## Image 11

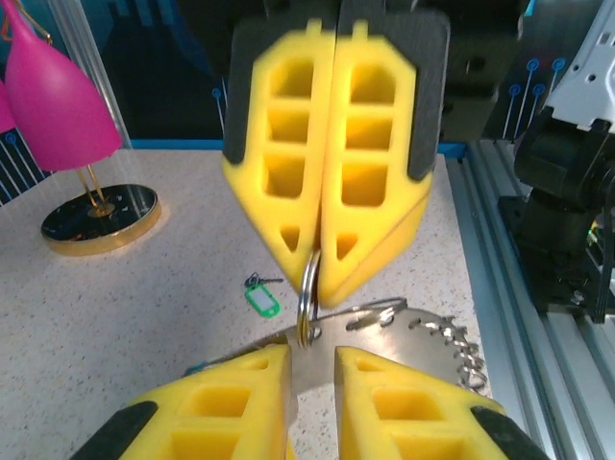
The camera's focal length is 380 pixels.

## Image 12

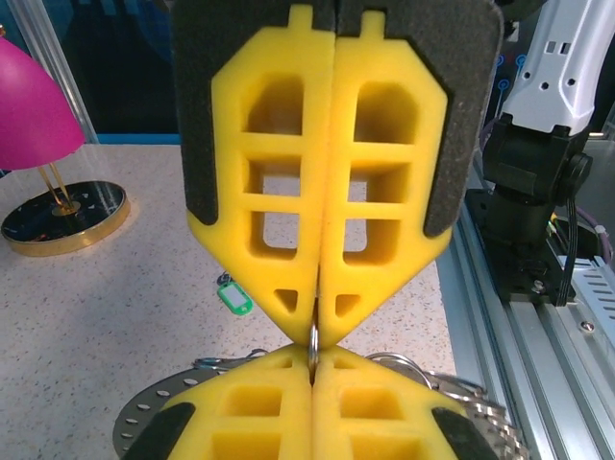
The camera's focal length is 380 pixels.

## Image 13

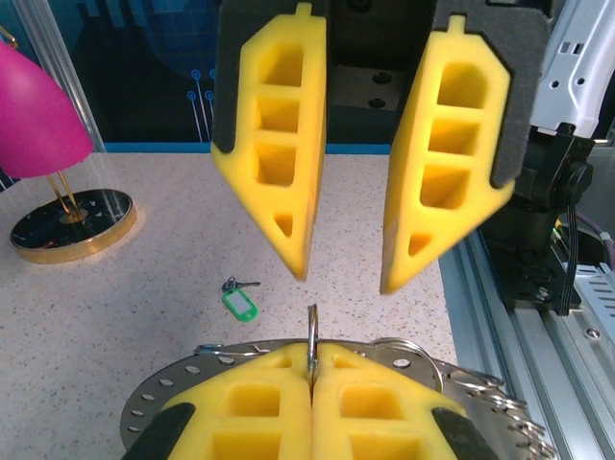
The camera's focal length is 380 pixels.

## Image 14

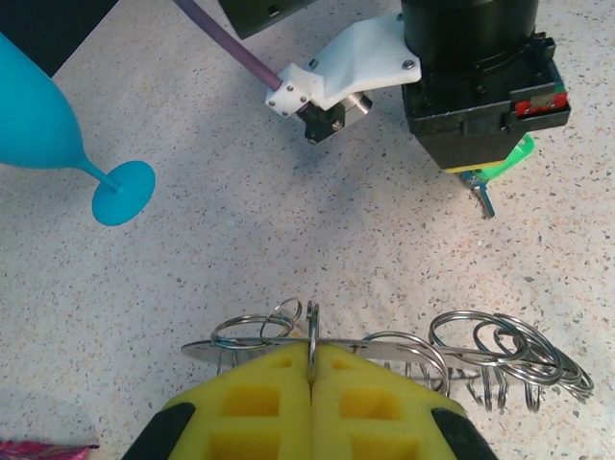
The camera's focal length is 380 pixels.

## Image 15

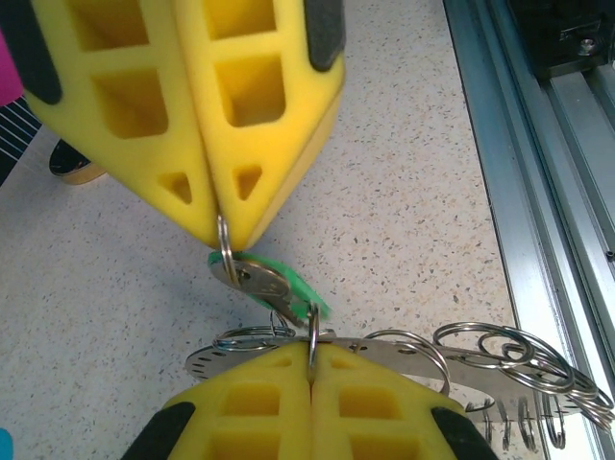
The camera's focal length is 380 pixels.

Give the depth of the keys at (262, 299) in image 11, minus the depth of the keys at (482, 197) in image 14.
5.2 inches

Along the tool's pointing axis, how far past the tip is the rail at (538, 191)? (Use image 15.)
7.0 inches

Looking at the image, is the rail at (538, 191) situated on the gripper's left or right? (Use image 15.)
right

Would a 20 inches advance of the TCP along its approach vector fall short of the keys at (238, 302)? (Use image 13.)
no

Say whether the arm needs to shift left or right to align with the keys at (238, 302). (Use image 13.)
left

